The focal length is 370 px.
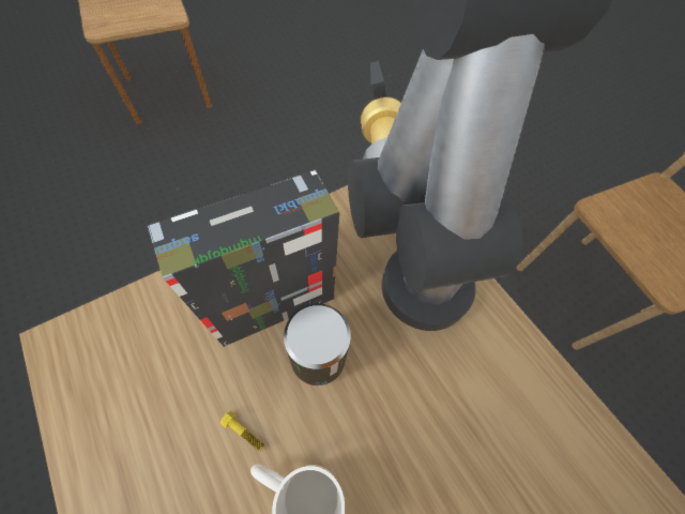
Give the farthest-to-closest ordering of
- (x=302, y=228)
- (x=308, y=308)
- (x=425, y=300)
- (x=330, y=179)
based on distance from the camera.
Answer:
(x=330, y=179) > (x=425, y=300) > (x=308, y=308) > (x=302, y=228)

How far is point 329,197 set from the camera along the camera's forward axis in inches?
14.02

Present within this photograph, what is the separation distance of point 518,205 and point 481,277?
5.267 ft

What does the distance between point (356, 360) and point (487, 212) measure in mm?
260

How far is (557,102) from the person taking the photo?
2217mm

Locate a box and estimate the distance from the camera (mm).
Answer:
[253, 256], 343 mm

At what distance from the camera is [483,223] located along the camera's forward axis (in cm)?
37.2

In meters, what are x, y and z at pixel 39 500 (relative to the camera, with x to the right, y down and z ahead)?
(-0.956, 0.767, 1.152)

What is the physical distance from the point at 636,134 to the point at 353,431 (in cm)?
253.6

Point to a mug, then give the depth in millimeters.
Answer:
[303,490], 420 millimeters

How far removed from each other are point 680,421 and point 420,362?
1.509 meters

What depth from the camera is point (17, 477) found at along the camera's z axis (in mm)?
1178

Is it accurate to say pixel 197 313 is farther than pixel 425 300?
No

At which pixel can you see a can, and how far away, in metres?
(317, 343), 0.396 metres

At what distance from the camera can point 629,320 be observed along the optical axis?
47.35 inches

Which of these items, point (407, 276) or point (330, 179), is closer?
point (407, 276)

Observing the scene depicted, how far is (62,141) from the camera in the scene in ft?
6.147

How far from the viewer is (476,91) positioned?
11.59 inches

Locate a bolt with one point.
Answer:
(241, 429)

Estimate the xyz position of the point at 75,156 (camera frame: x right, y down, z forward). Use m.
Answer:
(-1.337, -0.501, 1.830)

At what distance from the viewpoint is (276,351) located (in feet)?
1.636
